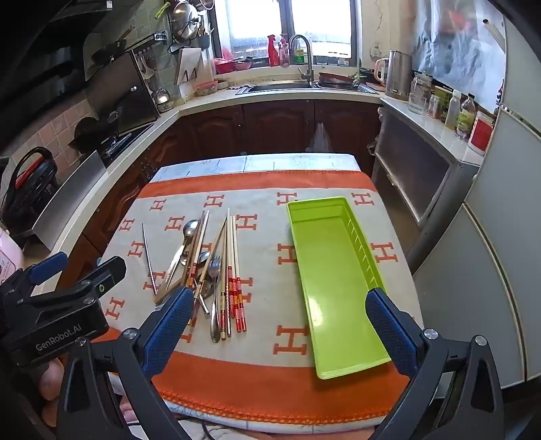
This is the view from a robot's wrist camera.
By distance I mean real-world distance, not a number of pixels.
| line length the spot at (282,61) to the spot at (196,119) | 77.7cm |
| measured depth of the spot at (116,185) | 52.7cm |
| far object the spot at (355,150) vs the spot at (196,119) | The spot at (355,150) |
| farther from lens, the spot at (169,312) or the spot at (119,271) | The spot at (119,271) |
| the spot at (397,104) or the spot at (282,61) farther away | The spot at (282,61) |
